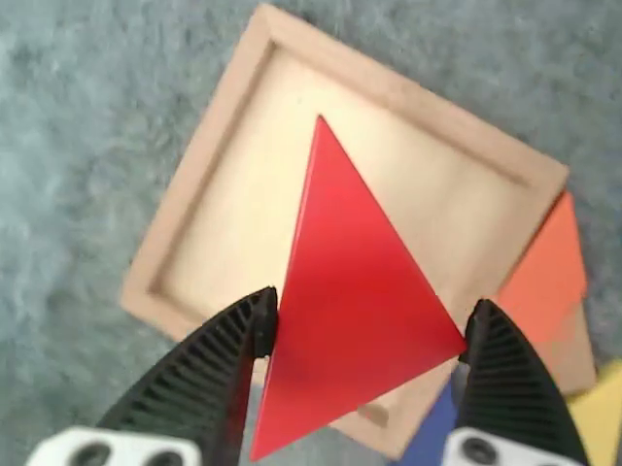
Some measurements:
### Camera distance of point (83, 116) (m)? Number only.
0.174

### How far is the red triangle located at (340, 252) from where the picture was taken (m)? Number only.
0.109

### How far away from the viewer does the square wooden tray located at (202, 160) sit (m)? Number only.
0.164

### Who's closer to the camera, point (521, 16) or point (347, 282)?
point (347, 282)

